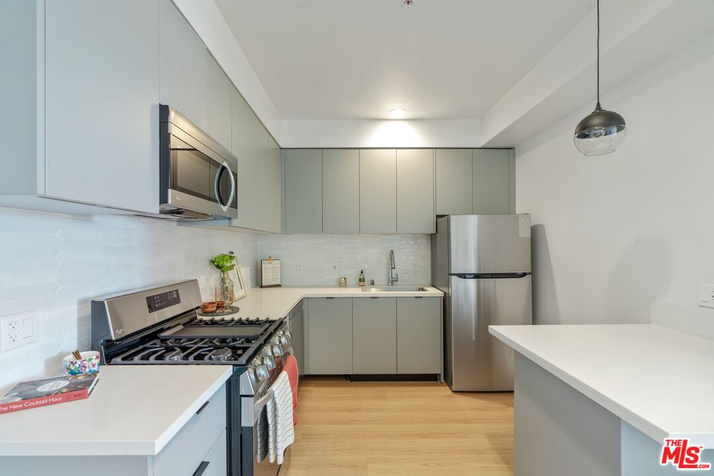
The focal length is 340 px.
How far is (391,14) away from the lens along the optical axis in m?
1.88

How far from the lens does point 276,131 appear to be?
128 inches

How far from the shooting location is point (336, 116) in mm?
3402

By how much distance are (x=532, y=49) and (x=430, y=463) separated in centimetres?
270

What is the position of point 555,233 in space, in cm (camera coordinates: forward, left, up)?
(283, -165, 4)

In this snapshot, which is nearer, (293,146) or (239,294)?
(239,294)

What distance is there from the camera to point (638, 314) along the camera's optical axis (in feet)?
6.49

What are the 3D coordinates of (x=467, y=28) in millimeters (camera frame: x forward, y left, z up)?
(2006, -648, 1233)

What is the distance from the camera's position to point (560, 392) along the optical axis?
133cm

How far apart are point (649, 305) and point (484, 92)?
1.95m

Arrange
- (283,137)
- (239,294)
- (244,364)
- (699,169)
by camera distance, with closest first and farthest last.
(244,364)
(699,169)
(239,294)
(283,137)

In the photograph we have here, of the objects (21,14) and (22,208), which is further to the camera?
(22,208)

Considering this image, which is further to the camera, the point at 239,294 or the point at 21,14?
the point at 239,294

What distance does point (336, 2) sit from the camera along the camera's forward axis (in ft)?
5.87

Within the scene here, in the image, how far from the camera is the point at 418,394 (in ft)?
9.90

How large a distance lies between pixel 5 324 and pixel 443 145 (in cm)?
338

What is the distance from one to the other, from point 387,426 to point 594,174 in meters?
2.30

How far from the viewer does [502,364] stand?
9.98 feet

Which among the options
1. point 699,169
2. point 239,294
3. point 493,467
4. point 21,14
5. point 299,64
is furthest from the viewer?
point 239,294

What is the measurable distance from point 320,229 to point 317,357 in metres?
1.26

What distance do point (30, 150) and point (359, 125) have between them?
9.86 feet

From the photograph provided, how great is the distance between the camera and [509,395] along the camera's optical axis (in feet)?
9.93

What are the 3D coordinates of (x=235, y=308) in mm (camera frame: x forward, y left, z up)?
(2412, 859, -499)
